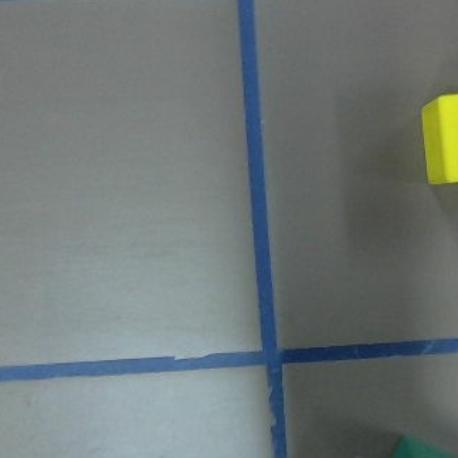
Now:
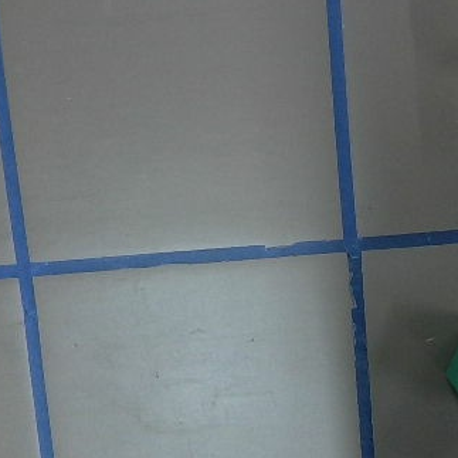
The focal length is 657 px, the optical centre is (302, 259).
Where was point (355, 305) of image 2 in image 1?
[274, 422]
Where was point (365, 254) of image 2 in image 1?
[285, 367]
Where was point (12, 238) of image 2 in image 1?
out of view
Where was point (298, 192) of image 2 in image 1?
[212, 299]
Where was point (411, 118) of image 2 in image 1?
[338, 222]
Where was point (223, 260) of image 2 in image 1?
[127, 372]
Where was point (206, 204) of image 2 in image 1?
[108, 311]
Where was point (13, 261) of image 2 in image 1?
out of view
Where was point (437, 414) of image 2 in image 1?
out of view
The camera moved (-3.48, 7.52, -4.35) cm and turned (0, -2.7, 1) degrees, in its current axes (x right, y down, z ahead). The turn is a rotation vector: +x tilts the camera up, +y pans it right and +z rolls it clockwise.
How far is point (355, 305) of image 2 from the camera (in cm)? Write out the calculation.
Match in image 1: (274, 422)
Lens distortion: small
With the camera's turn undone = (274, 422) rotated by (0, 2.7, -1) degrees = (308, 422)
Shift in y = 422 - 305 = 117 px
Pixels from centre = 422 - 259 = 163 px
Depth = (focal length × move down - pixels from centre × move ahead) / shift = (657 × 7.52 - 163 × (-4.35)) / 117 = (4940.64 - (-709.05)) / 117 = 5649.69 / 117 = 48.3 cm
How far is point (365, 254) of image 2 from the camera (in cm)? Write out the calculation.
Match in image 1: (285, 367)
Lens distortion: small
With the camera's turn undone = (285, 367) rotated by (0, 2.7, -1) degrees = (318, 367)
Shift in y = 367 - 254 = 113 px
Pixels from centre = 367 - 259 = 108 px
Depth = (focal length × move down - pixels from centre × move ahead) / shift = (657 × 7.52 - 108 × (-4.35)) / 113 = (4940.64 - (-469.8)) / 113 = 5410.44 / 113 = 47.9 cm
